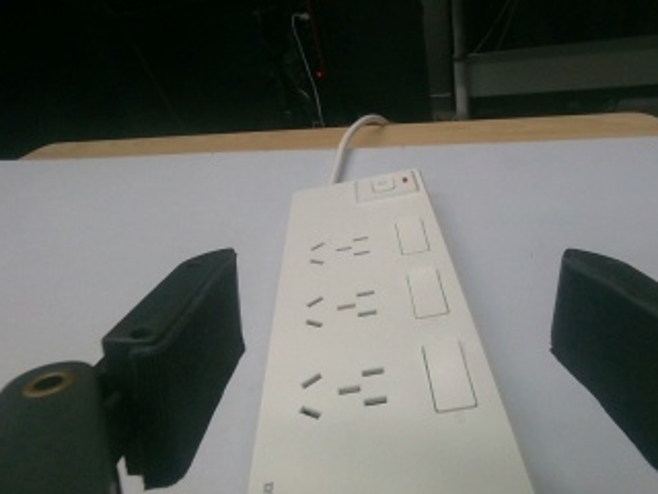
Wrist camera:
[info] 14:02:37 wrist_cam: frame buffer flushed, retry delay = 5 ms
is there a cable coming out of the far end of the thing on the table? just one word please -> yes
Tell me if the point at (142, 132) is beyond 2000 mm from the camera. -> no
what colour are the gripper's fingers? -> the gripper fingers are black.
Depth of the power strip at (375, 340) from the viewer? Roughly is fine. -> 176 mm
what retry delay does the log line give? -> 5 ms
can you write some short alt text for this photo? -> a power strip lies on a table between two gripper fingers, with a dark background behind it.
